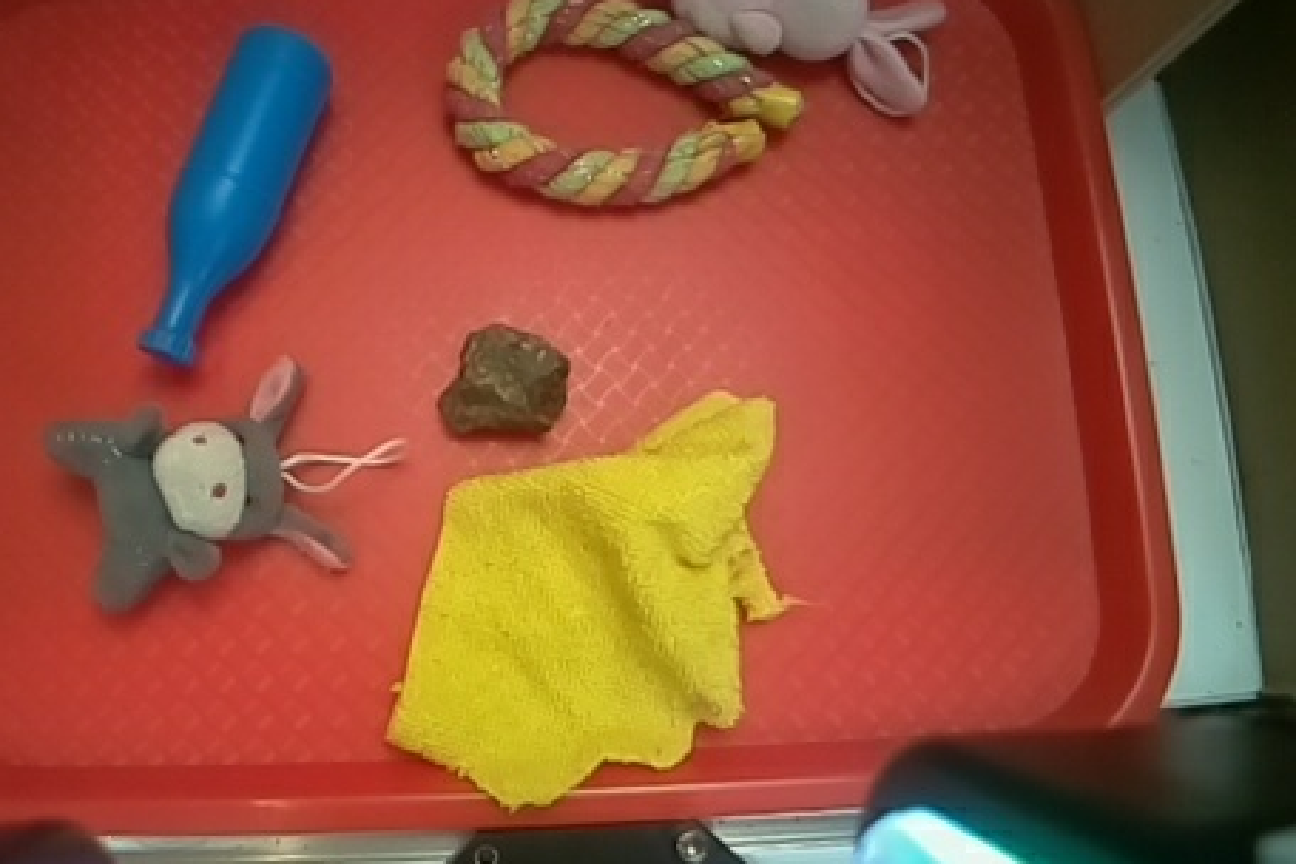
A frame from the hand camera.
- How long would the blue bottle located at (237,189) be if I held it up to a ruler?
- 105 mm.
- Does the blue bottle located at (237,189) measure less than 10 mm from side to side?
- No.
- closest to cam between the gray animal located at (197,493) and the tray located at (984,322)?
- The gray animal.
